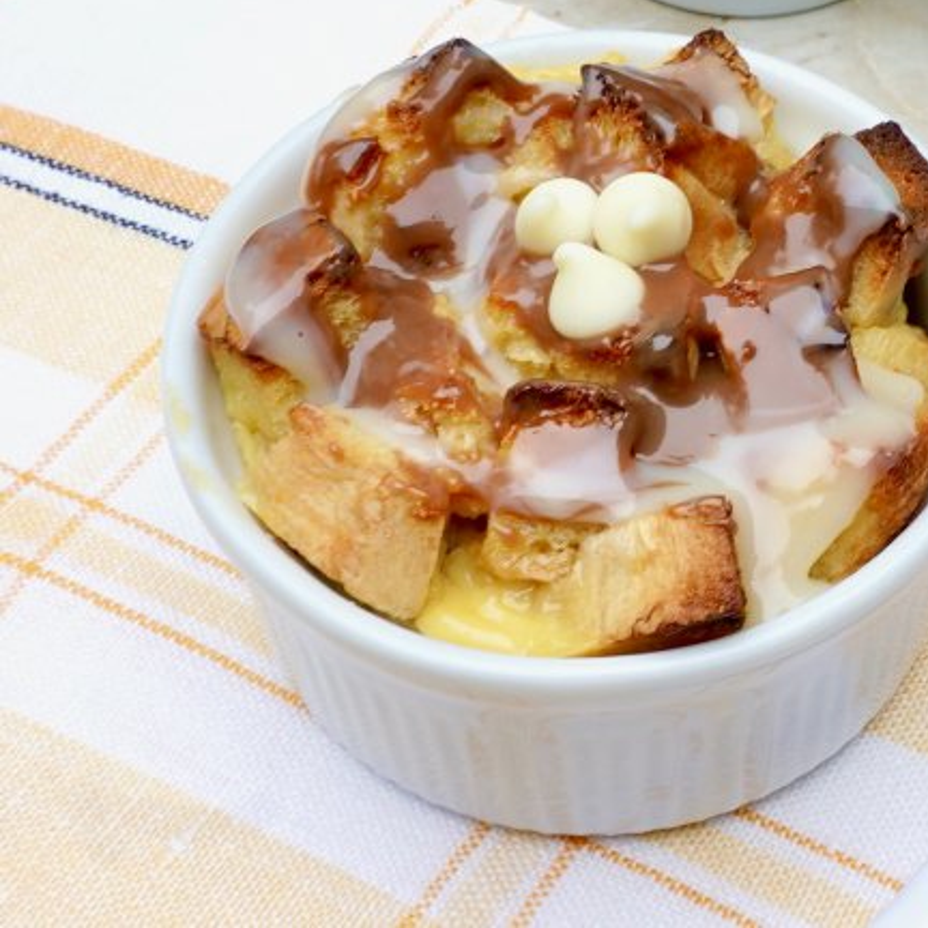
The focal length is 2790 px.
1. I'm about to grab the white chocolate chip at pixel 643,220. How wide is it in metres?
It's about 0.012 m across.
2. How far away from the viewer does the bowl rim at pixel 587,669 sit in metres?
It's 0.313 m away.
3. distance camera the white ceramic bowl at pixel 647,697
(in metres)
I'd estimate 0.316 m.
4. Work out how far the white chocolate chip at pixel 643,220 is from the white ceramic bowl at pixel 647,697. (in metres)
Estimated: 0.059 m.
